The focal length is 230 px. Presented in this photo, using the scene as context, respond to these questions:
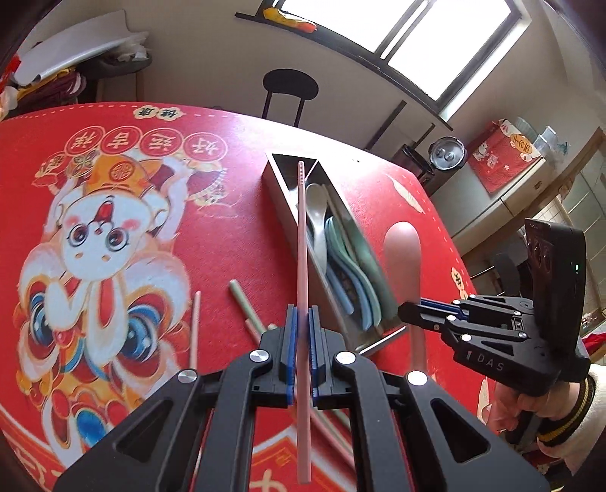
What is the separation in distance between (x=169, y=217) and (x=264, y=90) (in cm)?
103.1

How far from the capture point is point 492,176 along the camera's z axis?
1206 mm

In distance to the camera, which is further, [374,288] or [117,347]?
[374,288]

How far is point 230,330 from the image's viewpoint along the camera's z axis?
200mm

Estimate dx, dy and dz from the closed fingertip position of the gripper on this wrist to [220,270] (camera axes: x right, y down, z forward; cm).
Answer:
(-8.2, -1.6, 9.7)

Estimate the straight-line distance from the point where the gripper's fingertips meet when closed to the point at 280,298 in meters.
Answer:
0.11

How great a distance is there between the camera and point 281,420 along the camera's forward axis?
172 mm

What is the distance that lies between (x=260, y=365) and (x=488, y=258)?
2469mm

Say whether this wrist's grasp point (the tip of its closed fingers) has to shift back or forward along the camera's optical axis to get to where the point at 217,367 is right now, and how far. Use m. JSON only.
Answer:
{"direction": "forward", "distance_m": 0.046}

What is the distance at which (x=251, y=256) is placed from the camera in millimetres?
252

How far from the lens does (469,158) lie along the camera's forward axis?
1.37 metres

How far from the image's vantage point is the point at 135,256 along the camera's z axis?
0.622 ft

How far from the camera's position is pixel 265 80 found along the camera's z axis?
687 millimetres

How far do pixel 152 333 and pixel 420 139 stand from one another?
70.16 inches

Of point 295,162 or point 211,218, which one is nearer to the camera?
point 211,218

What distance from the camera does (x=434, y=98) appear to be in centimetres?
122.9

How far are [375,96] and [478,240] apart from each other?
59.05 inches

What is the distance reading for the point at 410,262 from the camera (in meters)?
0.18

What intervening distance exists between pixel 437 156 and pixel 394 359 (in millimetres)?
1503

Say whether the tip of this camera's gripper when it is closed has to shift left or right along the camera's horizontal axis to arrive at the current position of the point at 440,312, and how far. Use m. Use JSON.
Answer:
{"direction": "right", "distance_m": 0.112}

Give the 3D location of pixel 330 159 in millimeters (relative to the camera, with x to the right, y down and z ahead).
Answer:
(60, -190, 449)

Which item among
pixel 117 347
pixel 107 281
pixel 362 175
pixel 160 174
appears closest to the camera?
pixel 117 347

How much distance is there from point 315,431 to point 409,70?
68.18 inches

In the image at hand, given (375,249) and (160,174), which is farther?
(375,249)

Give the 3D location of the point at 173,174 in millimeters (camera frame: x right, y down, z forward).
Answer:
(-166, -102, 260)

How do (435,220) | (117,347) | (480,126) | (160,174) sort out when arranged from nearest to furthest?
(117,347) → (160,174) → (435,220) → (480,126)

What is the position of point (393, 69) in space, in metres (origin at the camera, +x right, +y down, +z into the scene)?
(0.559, -1.109, 1.010)
